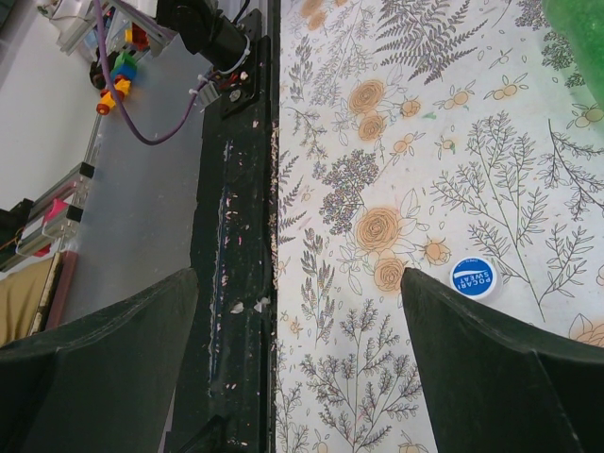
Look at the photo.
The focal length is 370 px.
Query: Looking at the gripper, is the green bottle off to its left or its right?
Result: Hmm, right.
Query: How much does the wrist need to advance for the fingertips to be even with the green bottle? A rough figure will do.
Result: The green bottle: 6 inches.
